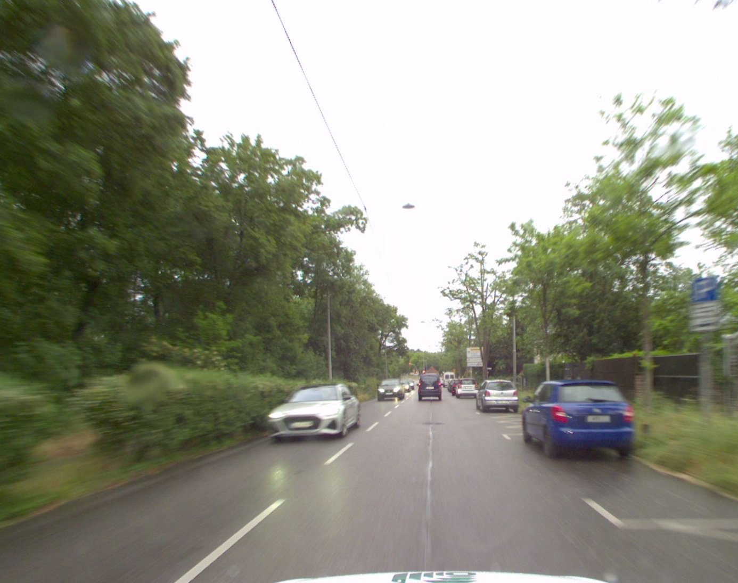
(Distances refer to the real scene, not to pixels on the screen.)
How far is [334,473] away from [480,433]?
6.48 metres

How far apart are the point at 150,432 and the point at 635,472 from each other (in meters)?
8.50

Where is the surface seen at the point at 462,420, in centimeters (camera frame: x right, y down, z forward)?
(333, 448, 1755)

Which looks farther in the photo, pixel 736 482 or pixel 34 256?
pixel 34 256

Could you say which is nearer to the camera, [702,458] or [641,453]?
[702,458]

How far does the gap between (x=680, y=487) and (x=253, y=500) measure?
18.7ft

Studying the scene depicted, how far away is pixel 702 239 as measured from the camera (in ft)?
36.2

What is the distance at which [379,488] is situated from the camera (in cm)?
685

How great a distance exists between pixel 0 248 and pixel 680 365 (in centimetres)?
2006

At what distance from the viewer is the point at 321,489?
6.91 metres

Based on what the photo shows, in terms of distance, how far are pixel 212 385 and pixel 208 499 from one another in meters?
5.66

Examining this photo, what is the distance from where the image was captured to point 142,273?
2684 cm

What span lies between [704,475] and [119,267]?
25.1 m

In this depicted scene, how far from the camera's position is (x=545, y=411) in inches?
375

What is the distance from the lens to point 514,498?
6.04m

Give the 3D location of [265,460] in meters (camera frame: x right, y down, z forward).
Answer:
(-1.99, 3.27, 9.98)

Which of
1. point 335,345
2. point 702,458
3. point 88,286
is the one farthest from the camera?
point 335,345

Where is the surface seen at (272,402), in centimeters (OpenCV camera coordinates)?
(-299, 353, 1649)

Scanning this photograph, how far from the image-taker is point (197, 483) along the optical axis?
7956 mm

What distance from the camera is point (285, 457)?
10.2 meters

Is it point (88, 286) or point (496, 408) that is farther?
point (88, 286)

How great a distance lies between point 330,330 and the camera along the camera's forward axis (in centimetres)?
5319

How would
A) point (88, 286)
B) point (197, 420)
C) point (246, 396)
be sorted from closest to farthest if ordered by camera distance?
1. point (197, 420)
2. point (246, 396)
3. point (88, 286)
